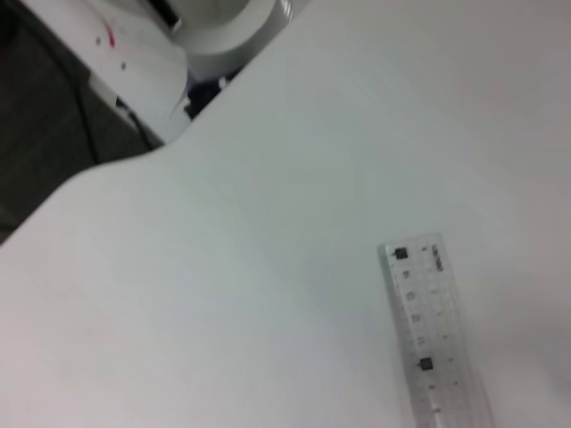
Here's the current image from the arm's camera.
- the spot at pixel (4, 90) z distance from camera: 79.7 centimetres
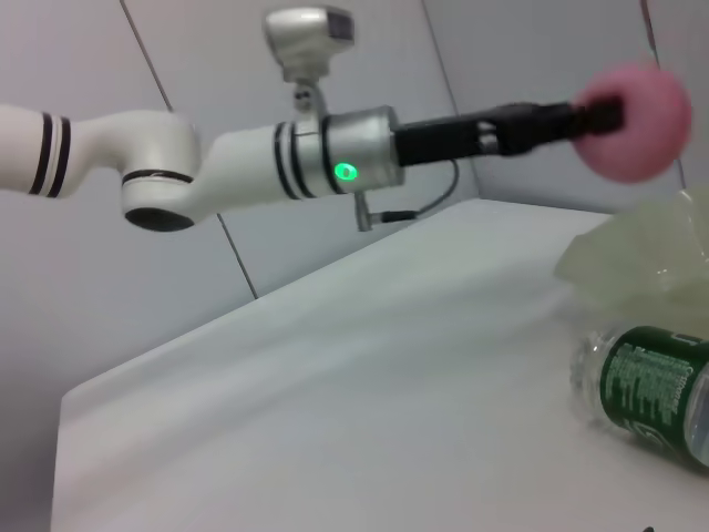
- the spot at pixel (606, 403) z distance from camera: 36.0 centimetres
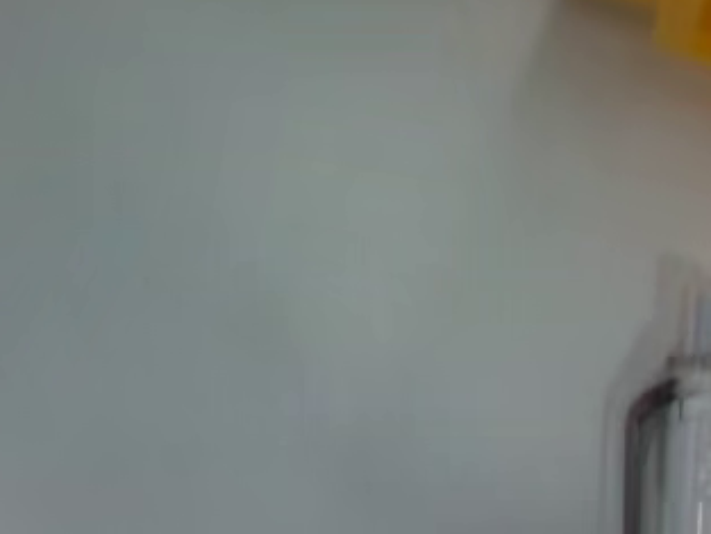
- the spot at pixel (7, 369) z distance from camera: 20.7 centimetres
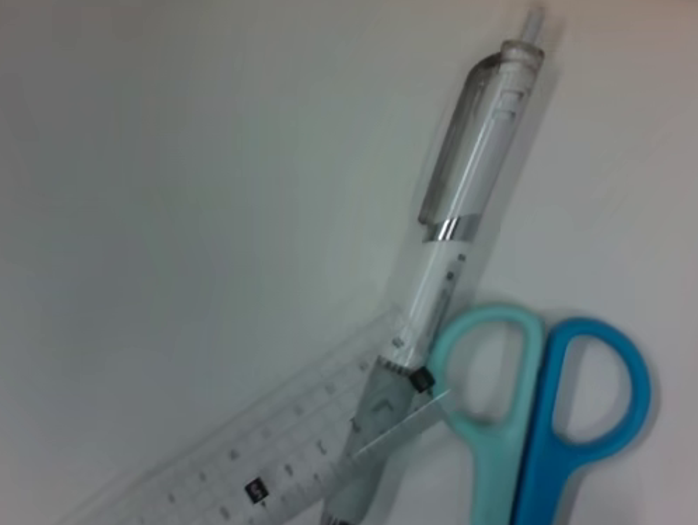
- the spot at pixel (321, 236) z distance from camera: 21.7 centimetres
